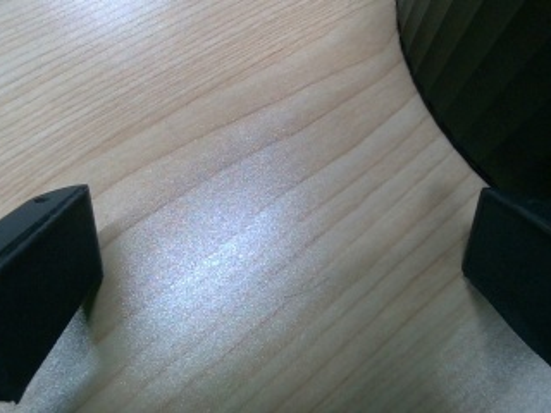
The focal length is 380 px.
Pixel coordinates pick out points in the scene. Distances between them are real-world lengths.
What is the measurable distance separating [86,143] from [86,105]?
0.014 m

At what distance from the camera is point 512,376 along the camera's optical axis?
0.296 ft

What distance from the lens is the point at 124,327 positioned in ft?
0.290

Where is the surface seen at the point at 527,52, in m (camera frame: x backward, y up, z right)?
(-0.081, 0.033, 0.053)

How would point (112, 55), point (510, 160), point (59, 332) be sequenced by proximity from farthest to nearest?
point (112, 55) → point (510, 160) → point (59, 332)

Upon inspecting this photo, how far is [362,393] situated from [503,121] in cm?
7.4

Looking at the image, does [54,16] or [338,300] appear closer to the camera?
[338,300]

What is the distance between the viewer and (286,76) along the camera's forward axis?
0.121 metres

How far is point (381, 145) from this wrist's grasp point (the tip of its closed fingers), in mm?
34

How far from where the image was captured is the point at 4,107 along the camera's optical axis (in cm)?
11.1

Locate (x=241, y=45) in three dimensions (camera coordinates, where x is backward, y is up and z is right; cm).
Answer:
(-12.5, 5.4, -1.1)

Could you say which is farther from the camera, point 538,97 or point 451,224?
point 451,224

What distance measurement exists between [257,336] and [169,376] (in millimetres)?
22

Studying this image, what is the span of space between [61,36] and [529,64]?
0.136 metres

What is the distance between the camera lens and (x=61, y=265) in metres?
0.068

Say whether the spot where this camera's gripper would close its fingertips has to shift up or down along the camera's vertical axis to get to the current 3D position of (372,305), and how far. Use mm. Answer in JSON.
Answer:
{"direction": "down", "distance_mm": 23}

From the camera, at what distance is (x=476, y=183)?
0.110 m

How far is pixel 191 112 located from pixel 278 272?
0.056 metres

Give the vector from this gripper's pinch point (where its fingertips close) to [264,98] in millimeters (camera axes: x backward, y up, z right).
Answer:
(-5, 36, -8)

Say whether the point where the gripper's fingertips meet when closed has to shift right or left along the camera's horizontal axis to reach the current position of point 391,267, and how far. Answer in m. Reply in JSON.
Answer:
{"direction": "right", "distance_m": 0.026}

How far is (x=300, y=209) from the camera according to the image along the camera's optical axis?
0.339ft

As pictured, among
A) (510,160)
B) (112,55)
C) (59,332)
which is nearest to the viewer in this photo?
(59,332)

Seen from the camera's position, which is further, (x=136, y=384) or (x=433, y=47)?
(x=433, y=47)

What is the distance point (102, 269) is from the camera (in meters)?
0.092

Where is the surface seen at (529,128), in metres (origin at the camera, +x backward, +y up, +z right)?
(-0.088, 0.018, 0.058)

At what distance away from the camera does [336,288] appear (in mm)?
95
